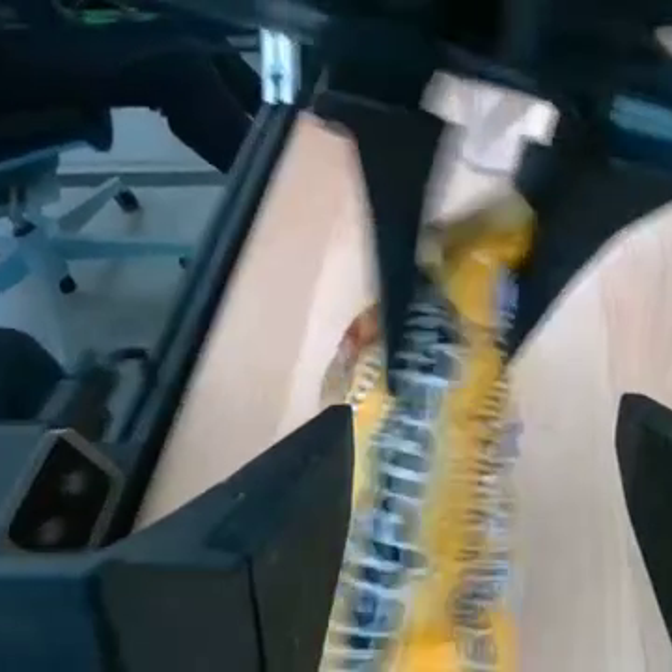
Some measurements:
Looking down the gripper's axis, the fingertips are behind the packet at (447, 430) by 0.8in.
